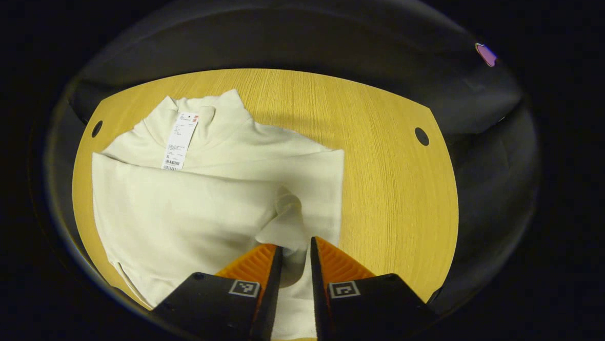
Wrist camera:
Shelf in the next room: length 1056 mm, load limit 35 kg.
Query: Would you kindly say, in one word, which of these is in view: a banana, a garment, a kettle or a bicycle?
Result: Garment
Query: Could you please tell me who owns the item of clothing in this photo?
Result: Sorry, the photo can't show that.
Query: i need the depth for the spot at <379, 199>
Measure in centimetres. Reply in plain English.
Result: Somewhere near 25.0 cm.
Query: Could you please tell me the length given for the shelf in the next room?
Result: It is 1056 mm.
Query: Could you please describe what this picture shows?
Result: A gripper with orange and black fingers is at a folded cream-coloured garment with a white paper tag, lying on a light wood-grain table against a dark background.
